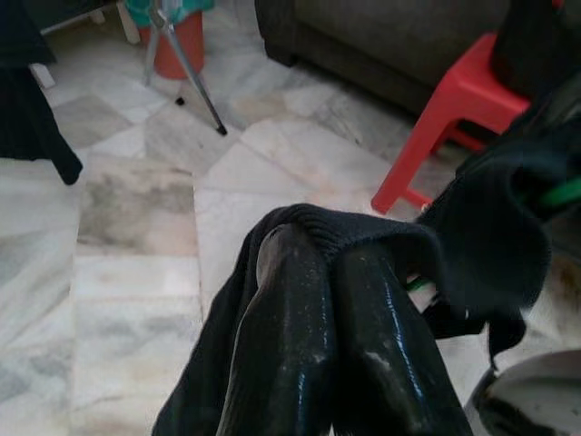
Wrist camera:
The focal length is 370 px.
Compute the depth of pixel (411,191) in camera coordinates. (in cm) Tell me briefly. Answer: Maybe 99.1 centimetres.
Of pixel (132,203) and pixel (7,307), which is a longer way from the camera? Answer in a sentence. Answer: My answer is pixel (132,203).
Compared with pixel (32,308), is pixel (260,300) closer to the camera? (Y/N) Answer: Y
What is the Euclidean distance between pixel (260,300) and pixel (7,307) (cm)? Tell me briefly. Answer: Straight line: 100.8 centimetres.
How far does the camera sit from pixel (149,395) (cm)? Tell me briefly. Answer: Maybe 73.9 centimetres.
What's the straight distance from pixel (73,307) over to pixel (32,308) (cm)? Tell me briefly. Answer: Roughly 9.0 centimetres.
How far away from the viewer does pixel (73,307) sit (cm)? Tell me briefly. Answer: Roughly 82.9 centimetres from the viewpoint.
